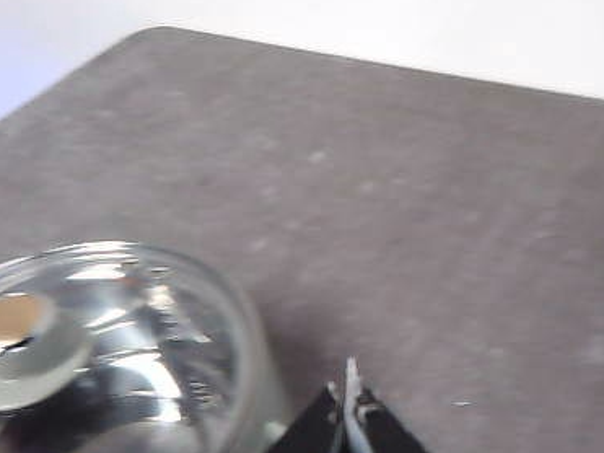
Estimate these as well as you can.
Where along the depth axis is point <25, 18>, counting from the camera? (Unit: mm) Answer: 1287 millimeters.
Point <275, 282> is it farther from camera than point <284, 134>? Answer: Nope.
Give me the range from the camera to point <194, 398>. (Unit: mm) Answer: 530 millimeters.
Report the depth value at point <269, 176>. (Unit: mm) Answer: 774 millimeters.
Under 200 millimeters from the camera, point <15, 388>? Answer: Nope.
